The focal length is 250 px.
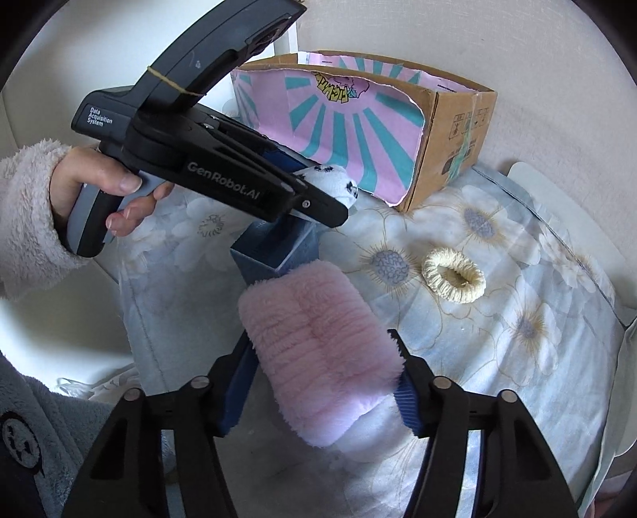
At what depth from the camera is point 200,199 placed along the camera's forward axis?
211 mm

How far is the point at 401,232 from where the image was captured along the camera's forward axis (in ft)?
0.588

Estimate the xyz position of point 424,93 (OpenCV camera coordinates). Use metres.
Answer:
(0.065, -0.106, 0.110)

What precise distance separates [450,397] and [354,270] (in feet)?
0.350

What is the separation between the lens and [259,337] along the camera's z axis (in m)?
0.094

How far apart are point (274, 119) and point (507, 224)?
0.272 m

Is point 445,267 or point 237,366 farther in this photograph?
point 445,267

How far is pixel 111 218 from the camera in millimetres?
107

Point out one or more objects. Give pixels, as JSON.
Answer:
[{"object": "floral sheet", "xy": [517, 319]}, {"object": "yellow scrunchie", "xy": [454, 279]}, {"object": "fluffy pink cloth roll", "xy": [315, 343]}, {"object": "cardboard box", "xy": [398, 132]}, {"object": "blue box", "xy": [274, 255]}, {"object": "sock roll", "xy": [332, 179]}]

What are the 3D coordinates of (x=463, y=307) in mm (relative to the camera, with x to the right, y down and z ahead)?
(93, 25, 134)

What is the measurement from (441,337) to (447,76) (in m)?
0.286

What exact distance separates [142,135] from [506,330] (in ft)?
0.707

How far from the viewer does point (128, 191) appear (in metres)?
0.095

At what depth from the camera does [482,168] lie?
23.5cm

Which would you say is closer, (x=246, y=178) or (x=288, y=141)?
(x=246, y=178)

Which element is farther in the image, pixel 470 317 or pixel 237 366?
pixel 470 317

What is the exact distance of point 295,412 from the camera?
7.8 cm

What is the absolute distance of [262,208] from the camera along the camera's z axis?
10.3 centimetres
